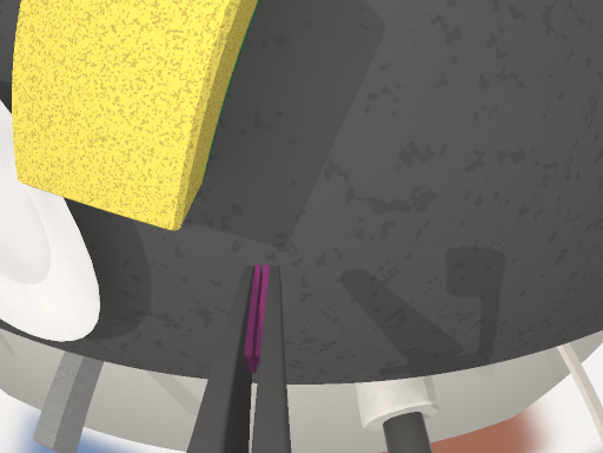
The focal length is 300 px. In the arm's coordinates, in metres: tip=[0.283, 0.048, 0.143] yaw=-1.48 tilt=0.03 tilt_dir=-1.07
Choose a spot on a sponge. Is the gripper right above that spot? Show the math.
Sponge: at (124, 99)
Spot straight below the gripper: (269, 200)
Error right in the image: about -0.031 m
Error up in the image: about 0.054 m
Image right, in the arm's axes = (cos(yaw), sin(yaw)) = (cos(-1.48), sin(-1.48)) = (0.091, -0.996)
Image up, in the arm's axes = (-sin(yaw), cos(yaw)) = (0.996, 0.091)
Move = error right * image right + error up * image up = -0.031 * (0.091, -0.996) + 0.054 * (0.996, 0.091) = (0.051, 0.036) m
New position = tip + move = (0.283, 0.048) + (0.051, 0.036) = (0.334, 0.084) m
Length of the move = sqrt(0.051^2 + 0.036^2) = 0.062 m
Lined up (within 0.02 m)? 0.062 >= 0.02, so no
